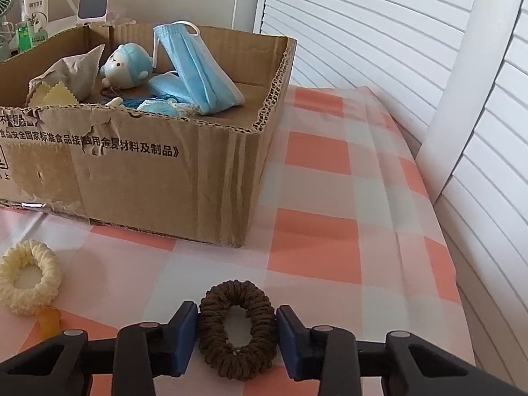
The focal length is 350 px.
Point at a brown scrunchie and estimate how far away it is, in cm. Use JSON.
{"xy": [238, 327], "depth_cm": 15.6}
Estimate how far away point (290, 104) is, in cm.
36.0
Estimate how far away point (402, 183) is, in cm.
27.6
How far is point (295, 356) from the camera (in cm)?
10.0
